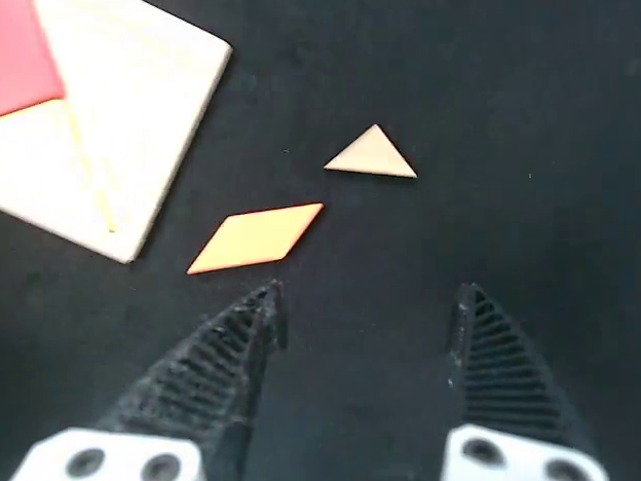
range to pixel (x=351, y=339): 25.6 cm.
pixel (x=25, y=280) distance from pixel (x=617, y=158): 32.9 cm.
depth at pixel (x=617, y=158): 27.2 cm.
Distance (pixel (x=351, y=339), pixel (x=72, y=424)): 14.9 cm.
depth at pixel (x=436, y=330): 26.2 cm.
